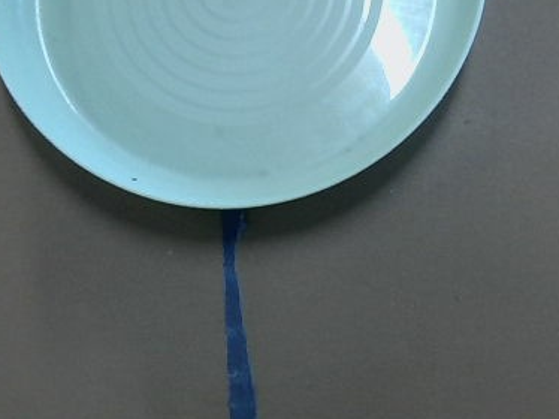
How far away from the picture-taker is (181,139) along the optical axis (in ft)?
0.87

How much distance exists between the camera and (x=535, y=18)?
26.7 cm

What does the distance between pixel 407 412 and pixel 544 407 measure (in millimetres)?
49

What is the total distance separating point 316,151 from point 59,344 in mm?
119

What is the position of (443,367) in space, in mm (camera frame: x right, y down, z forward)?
(59, 57, 243)

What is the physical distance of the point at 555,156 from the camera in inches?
10.03

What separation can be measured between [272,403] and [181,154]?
0.10 metres

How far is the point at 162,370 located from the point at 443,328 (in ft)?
0.34

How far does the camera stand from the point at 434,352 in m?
0.24

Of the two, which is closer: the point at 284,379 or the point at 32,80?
the point at 284,379

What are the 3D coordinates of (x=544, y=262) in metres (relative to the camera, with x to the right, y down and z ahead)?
(0.097, 0.019, 0.247)

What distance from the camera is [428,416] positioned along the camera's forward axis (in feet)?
0.79

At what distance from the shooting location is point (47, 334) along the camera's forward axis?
0.26 m

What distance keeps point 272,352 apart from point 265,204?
0.177ft

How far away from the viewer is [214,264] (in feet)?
0.85

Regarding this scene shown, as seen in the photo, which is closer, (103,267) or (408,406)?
(408,406)

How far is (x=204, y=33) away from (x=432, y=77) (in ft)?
0.29

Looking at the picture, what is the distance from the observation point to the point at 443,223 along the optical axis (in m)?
0.25

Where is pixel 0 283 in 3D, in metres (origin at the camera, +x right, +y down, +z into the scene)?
(-0.105, 0.028, 0.265)

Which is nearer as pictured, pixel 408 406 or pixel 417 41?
pixel 408 406

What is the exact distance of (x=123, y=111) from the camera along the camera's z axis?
270 mm
